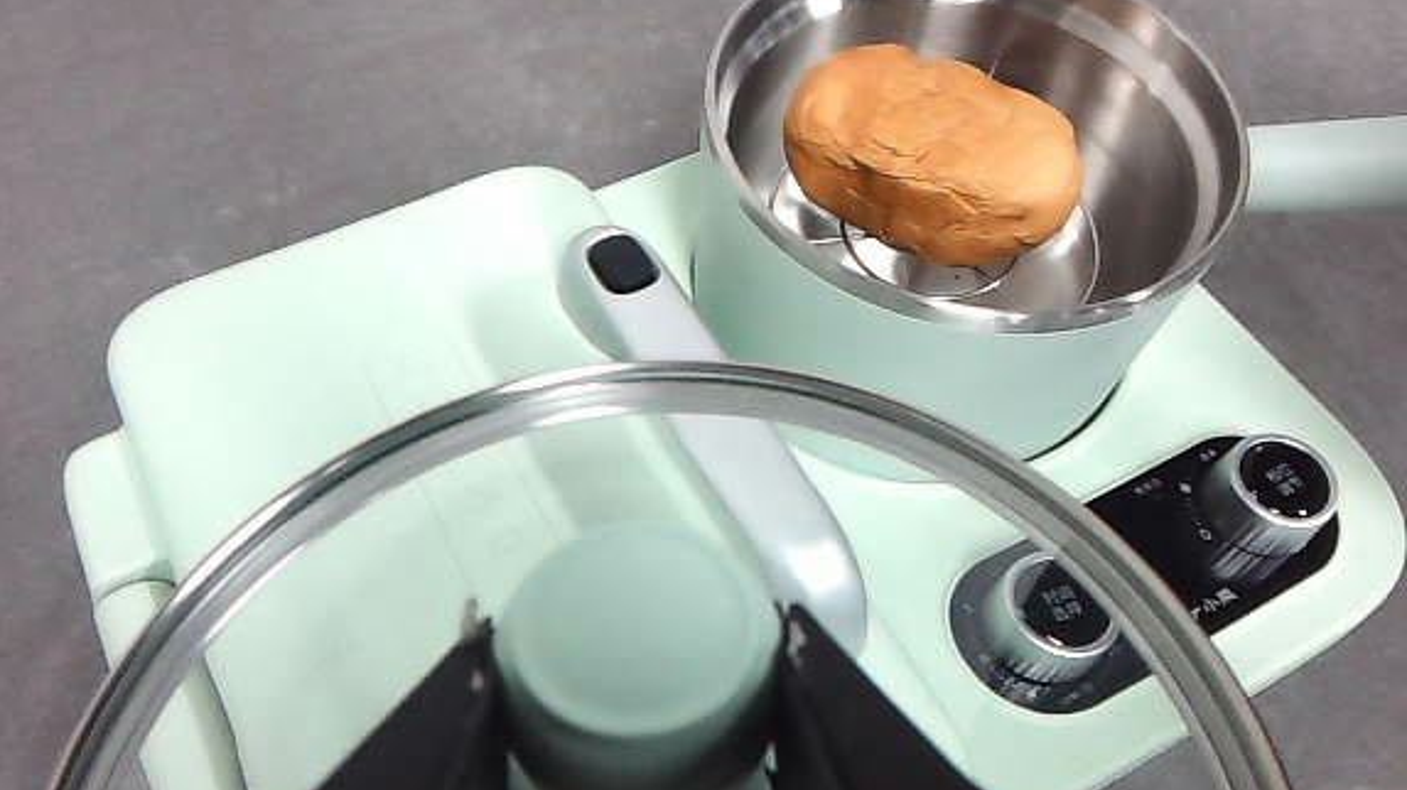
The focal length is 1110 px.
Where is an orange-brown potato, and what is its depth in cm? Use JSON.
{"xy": [929, 153], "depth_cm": 33.0}
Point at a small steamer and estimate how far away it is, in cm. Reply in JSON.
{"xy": [990, 283], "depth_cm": 36.6}
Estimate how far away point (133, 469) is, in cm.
32.6
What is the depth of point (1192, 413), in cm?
37.2
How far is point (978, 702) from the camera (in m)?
0.315
